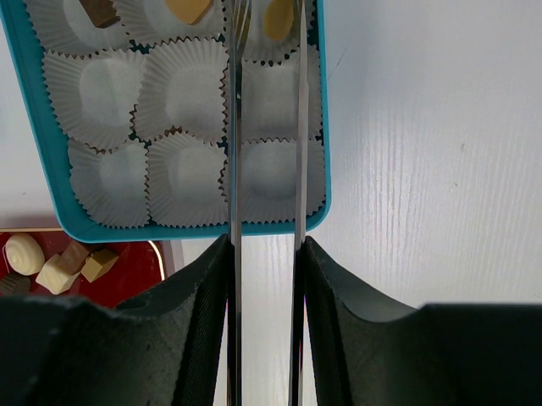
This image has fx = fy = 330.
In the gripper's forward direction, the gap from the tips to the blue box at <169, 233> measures 4.7 cm.
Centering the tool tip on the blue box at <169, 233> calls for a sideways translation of 6.8 cm left.
